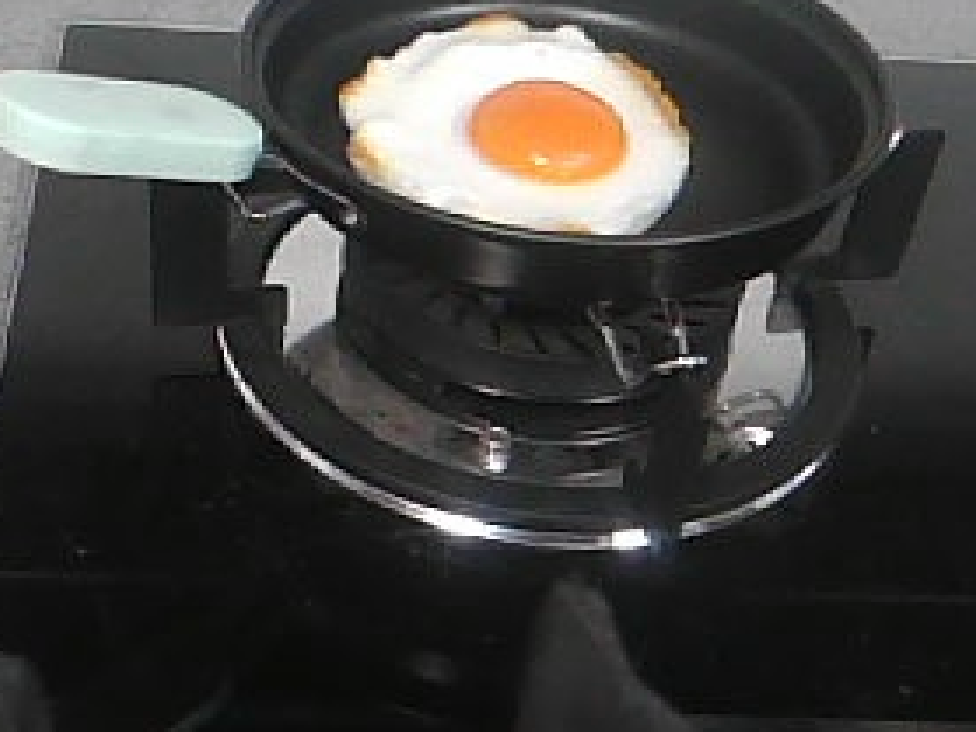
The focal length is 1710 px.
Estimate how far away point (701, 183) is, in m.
0.441
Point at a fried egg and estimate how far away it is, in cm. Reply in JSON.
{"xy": [508, 124], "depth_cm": 43.2}
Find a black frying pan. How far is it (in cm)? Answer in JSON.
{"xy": [781, 96], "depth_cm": 46.0}
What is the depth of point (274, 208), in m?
0.435
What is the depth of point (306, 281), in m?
0.478
